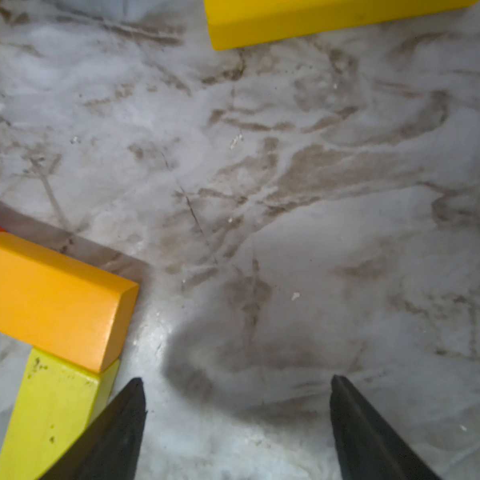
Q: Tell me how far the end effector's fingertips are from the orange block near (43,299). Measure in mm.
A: 77 mm
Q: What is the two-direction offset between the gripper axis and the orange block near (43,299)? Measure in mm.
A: left by 70 mm and up by 27 mm
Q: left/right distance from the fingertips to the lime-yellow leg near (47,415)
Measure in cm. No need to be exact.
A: left by 7 cm
